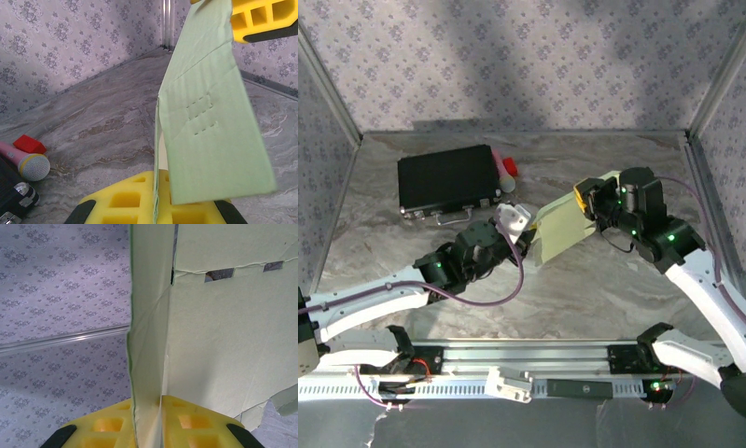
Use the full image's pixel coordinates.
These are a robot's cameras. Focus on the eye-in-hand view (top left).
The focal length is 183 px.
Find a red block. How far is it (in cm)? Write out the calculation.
Location: (28, 144)
Edge pixels: (16, 139), (44, 152)
Size in pixels = √((44 - 16)² + (152 - 139)²) = 31 px
Real size ≈ 6.9 cm
Distance = focal length · real size / size in pixels = 183 · 6.9 / 31 = 40.7 cm
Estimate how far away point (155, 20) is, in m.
0.750
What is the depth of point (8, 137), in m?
0.455
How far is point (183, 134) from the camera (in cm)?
6.1
